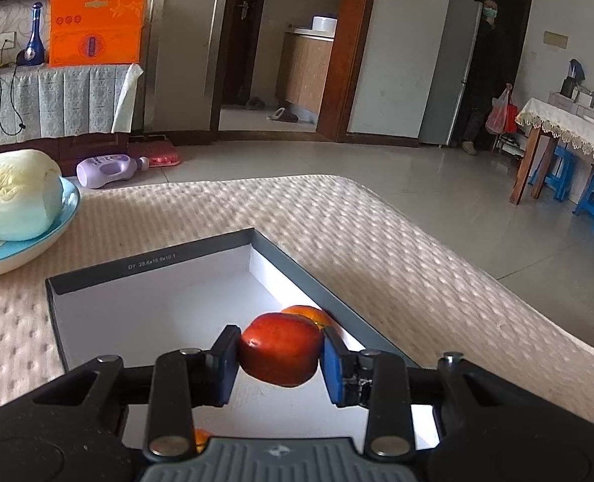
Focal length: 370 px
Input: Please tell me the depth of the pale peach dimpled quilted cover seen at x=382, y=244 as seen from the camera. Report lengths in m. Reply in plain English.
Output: From the lens, the pale peach dimpled quilted cover seen at x=382, y=244 is about 0.42m away.
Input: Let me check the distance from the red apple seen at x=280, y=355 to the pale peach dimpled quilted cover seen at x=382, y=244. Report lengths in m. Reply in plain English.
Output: From the red apple seen at x=280, y=355 to the pale peach dimpled quilted cover seen at x=382, y=244 it is 0.31m.
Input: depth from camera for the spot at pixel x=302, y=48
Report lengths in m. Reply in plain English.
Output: From where the picture was taken, the spot at pixel x=302, y=48 is about 3.03m away.
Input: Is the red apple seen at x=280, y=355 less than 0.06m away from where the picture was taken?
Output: Nope.
